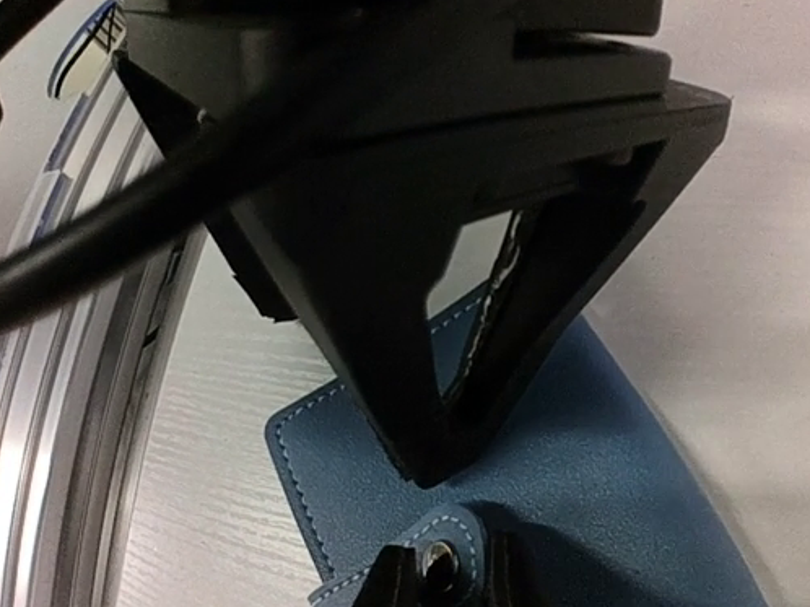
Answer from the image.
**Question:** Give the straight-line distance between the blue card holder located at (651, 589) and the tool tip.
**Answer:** About 3.9 cm

